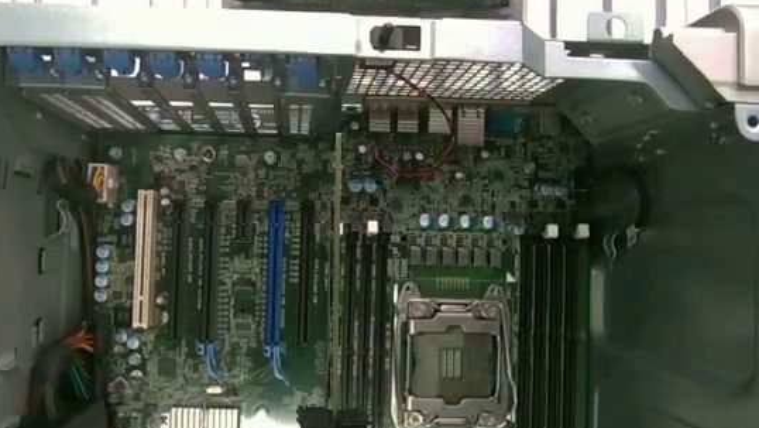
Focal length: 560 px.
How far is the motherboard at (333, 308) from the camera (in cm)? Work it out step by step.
Physical size ≈ 31.4 cm
Endpoints: (96, 311), (583, 306)
Size in the image = √((583 − 96)² + (311 − 306)²) = 487 px
Depth = focal length × physical size / size in the image = 560 × 31.4 / 487 = 36.1 cm
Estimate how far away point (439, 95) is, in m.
0.33
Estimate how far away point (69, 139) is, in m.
0.33
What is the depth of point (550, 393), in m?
0.36
